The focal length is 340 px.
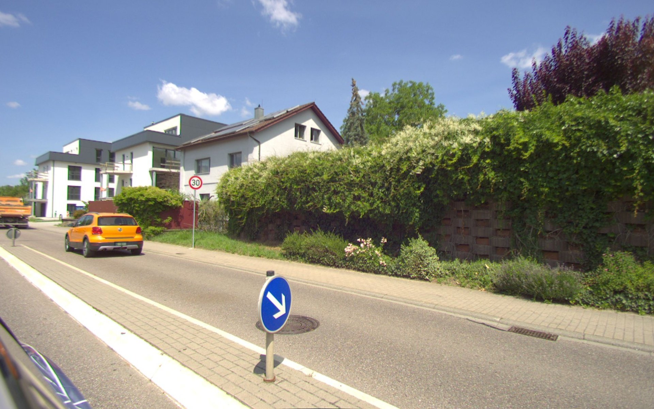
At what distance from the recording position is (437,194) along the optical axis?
26.7 ft

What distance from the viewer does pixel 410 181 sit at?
8.38 metres

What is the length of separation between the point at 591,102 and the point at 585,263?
3.08m

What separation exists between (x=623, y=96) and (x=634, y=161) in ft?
4.28

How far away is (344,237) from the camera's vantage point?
413 inches

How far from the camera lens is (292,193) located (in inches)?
435

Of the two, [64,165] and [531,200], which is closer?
[531,200]

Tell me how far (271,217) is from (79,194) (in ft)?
229

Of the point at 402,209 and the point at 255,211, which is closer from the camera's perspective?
the point at 402,209

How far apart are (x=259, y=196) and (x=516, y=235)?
25.8ft

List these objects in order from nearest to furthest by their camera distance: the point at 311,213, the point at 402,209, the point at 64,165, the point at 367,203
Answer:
the point at 402,209 → the point at 367,203 → the point at 311,213 → the point at 64,165

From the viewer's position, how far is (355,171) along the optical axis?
30.9 feet

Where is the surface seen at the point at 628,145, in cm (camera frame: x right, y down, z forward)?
(520, -96, 576)

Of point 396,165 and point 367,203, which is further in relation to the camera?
point 367,203

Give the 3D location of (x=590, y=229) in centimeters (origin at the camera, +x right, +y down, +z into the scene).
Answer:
(517, 48, 655)

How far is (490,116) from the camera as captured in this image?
26.3ft

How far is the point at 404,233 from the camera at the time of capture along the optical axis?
363 inches

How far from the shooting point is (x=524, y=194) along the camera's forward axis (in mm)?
7279

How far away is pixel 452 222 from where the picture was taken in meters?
8.45

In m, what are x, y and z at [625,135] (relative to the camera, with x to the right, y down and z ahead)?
(5.19, -1.14, 5.81)

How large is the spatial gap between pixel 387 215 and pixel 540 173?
139 inches

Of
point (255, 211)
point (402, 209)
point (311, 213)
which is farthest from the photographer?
point (255, 211)

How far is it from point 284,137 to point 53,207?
54.7 m
